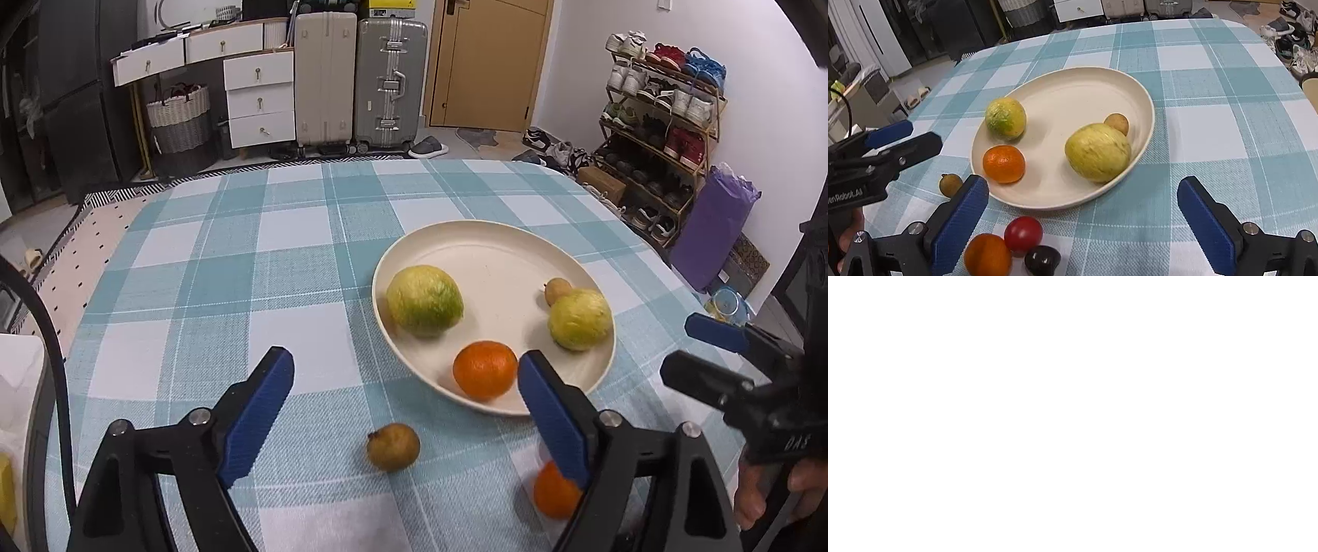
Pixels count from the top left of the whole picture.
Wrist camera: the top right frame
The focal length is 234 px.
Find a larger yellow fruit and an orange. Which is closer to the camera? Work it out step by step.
Larger yellow fruit: at (1097, 152), depth ≈ 19.3 cm
Orange: at (1004, 165), depth ≈ 22.9 cm
Compare the depths: 19.3 < 22.9
Closer: larger yellow fruit
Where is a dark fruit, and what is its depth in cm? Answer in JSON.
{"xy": [1042, 261], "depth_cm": 15.8}
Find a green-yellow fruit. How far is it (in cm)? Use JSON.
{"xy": [1006, 118], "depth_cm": 27.9}
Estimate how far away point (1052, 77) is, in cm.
37.2
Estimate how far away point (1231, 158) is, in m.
0.209
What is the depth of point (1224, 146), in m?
0.223
